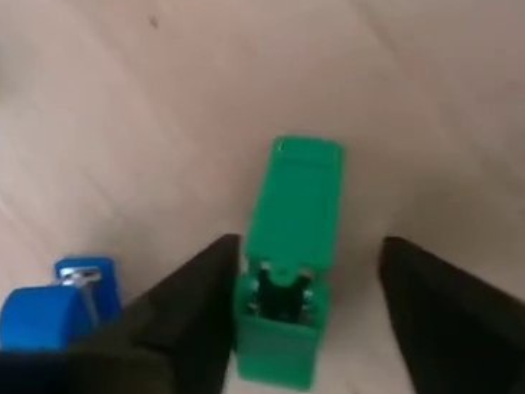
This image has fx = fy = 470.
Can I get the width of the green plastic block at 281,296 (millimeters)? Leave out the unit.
15
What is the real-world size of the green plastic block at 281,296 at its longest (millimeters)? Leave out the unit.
52
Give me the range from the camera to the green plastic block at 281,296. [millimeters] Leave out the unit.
89
